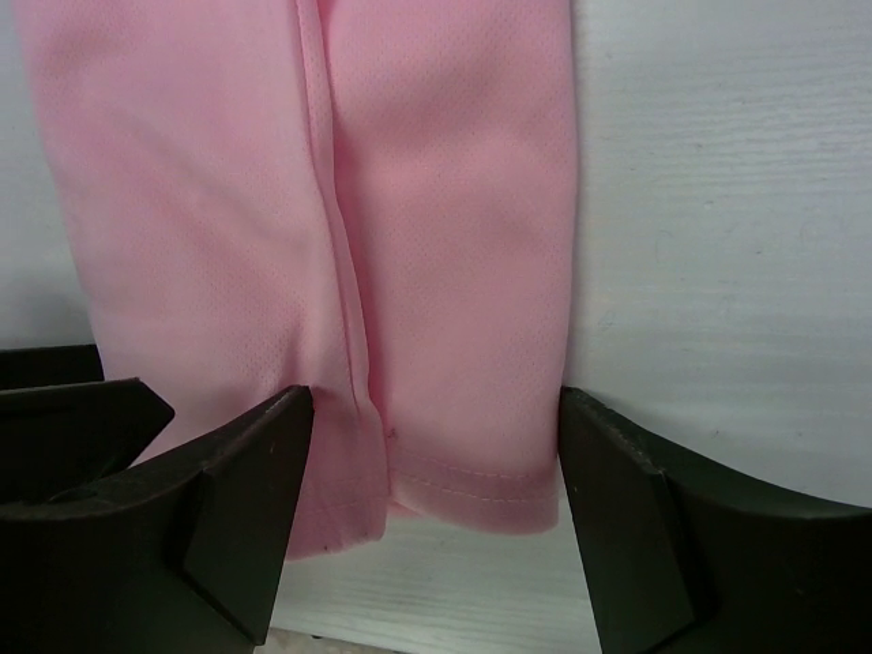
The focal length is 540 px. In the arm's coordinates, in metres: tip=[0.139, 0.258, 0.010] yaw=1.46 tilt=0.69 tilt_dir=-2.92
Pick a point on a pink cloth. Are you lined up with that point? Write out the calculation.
Pink cloth: pixel (316, 194)
Spot straight below the gripper: (435, 395)
Offset right in the image ≈ -0.030 m
Offset up in the image ≈ 0.056 m
Image right, in the arm's axes = (cos(yaw), sin(yaw)) = (cos(1.46), sin(1.46)) = (0.111, 0.994)
Image up, in the arm's axes = (-sin(yaw), cos(yaw)) = (-0.994, 0.111)
Move = offset right * image right + offset up * image up = -0.030 * (0.111, 0.994) + 0.056 * (-0.994, 0.111) = (-0.059, -0.024) m
Goal = tip + move = (0.139, 0.258) + (-0.059, -0.024) = (0.080, 0.234) m
Distance to move = sqrt((-0.059)^2 + (-0.024)^2) = 0.064 m
Lined up (within 0.02 m)? 0.064 >= 0.02, so no
